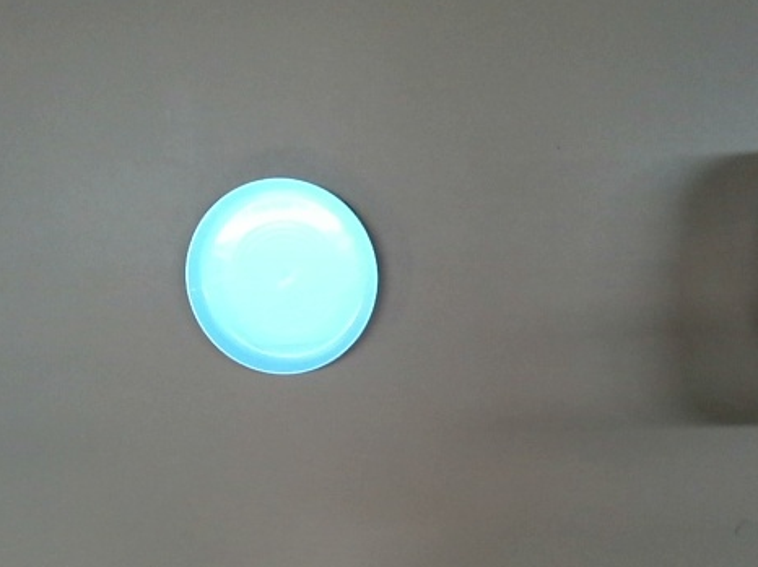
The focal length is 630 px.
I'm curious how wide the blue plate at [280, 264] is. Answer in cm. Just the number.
18.4
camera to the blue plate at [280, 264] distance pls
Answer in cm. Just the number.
61.1
